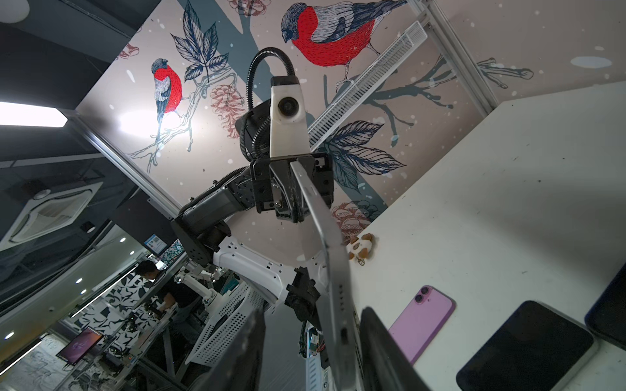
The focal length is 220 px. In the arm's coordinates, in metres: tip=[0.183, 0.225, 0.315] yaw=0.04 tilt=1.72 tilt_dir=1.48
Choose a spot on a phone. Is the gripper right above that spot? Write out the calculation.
Phone: pixel (540, 348)
Spot straight below the gripper: below the image
Offset right in the image ≈ 0.103 m
Offset up in the image ≈ 0.123 m
Image right, in the arm's axes = (cos(yaw), sin(yaw)) = (cos(0.04), sin(0.04)) = (0.999, 0.040)
Image up, in the arm's axes = (-sin(yaw), cos(yaw)) = (-0.040, 0.999)
Move = offset right * image right + offset up * image up = 0.103 * (0.999, 0.040) + 0.123 * (-0.040, 0.999) = (0.098, 0.127) m
Target = tip + move = (0.183, 0.225) + (0.098, 0.127) = (0.281, 0.352) m
Distance to move = sqrt(0.098^2 + 0.127^2) = 0.160 m
Lined up (within 0.02 m)? 0.160 >= 0.02, so no
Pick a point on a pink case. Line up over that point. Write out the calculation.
Pink case: pixel (422, 318)
Spot straight below the gripper: below the image
Offset right in the image ≈ 0.003 m
Offset up in the image ≈ 0.237 m
Image right, in the arm's axes = (cos(yaw), sin(yaw)) = (cos(0.04), sin(0.04)) = (0.999, 0.040)
Image up, in the arm's axes = (-sin(yaw), cos(yaw)) = (-0.040, 0.999)
Move = offset right * image right + offset up * image up = 0.003 * (0.999, 0.040) + 0.237 * (-0.040, 0.999) = (-0.006, 0.237) m
Target = tip + move = (0.183, 0.225) + (-0.006, 0.237) = (0.177, 0.462) m
Distance to move = sqrt((-0.006)^2 + 0.237^2) = 0.237 m
Lined up to begin with (within 0.02 m)? 0.237 >= 0.02, so no
